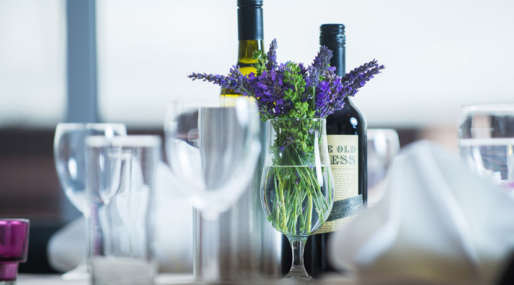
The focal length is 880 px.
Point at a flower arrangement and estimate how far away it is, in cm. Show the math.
Location: (296, 130)
Edge pixels: (274, 39), (300, 234)
Span in pixels = √((300 - 274)² + (234 - 39)²) = 197 px
True span ≈ 22.2 cm
Distance = focal length × true span / span in pixels = 880 × 22.2 / 197 = 99.2 cm
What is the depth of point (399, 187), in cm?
83.3
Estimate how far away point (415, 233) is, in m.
0.79
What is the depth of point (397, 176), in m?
0.84
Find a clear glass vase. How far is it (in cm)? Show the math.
Location: (296, 183)
Edge pixels: (295, 119), (298, 279)
Span in pixels = √((298 - 295)² + (279 - 119)²) = 160 px
True span ≈ 18.0 cm
Distance = focal length × true span / span in pixels = 880 × 18.0 / 160 = 99.0 cm
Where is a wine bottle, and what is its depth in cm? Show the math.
Location: (339, 160)
Edge pixels: (334, 269), (343, 26)
Span in pixels = √((343 - 334)² + (269 - 26)²) = 243 px
True span ≈ 29.5 cm
Distance = focal length × true span / span in pixels = 880 × 29.5 / 243 = 106.8 cm
